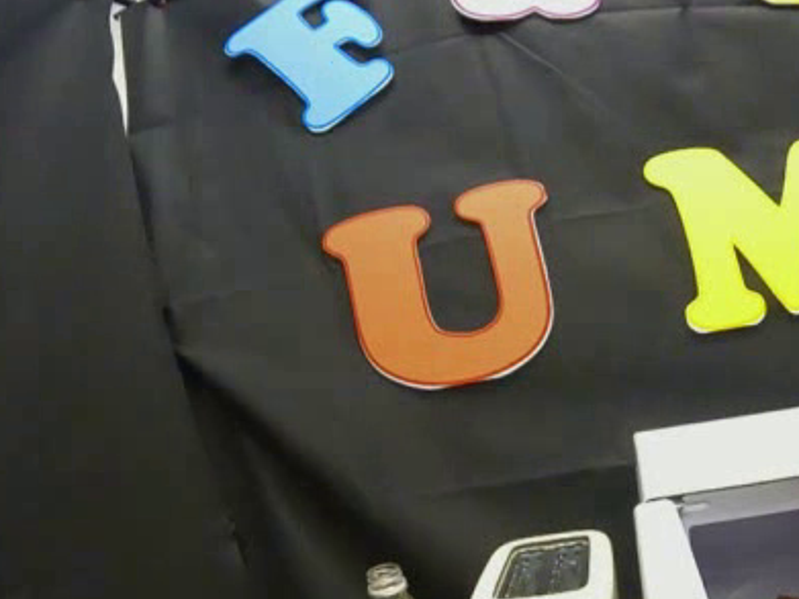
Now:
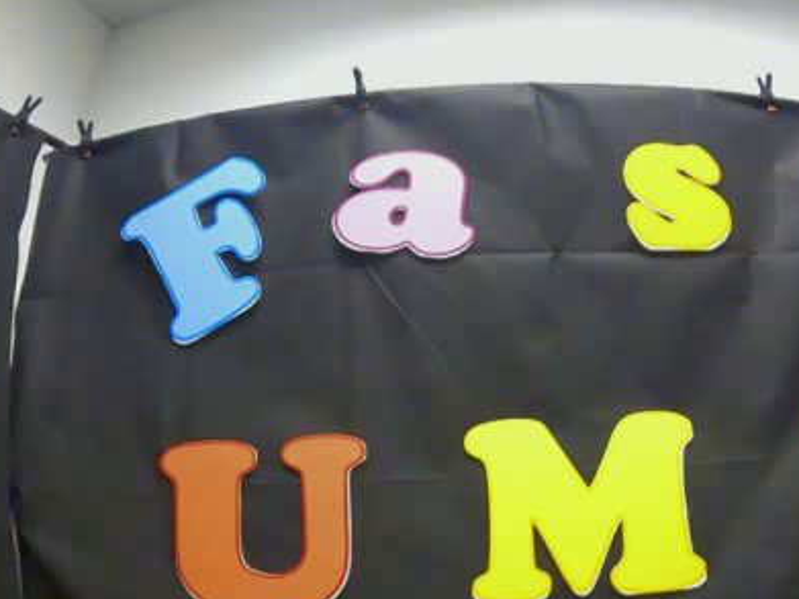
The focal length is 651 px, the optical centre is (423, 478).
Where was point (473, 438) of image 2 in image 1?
[652, 169]
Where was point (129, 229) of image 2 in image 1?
[234, 46]
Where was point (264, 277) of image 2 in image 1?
[393, 57]
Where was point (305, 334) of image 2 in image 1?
[452, 97]
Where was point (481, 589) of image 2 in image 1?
[694, 316]
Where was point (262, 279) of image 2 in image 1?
[391, 59]
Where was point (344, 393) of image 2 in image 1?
[508, 143]
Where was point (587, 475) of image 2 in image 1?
[774, 195]
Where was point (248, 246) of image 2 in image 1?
[367, 35]
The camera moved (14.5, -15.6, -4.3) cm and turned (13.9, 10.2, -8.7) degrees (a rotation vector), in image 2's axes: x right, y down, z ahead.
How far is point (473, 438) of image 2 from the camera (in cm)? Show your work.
Match in image 1: (652, 169)
Lens distortion: too large to triangulate
Depth ≈ 93.0 cm
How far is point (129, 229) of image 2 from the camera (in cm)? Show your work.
Match in image 1: (234, 46)
Lens distortion: too large to triangulate
Depth ≈ 95.0 cm
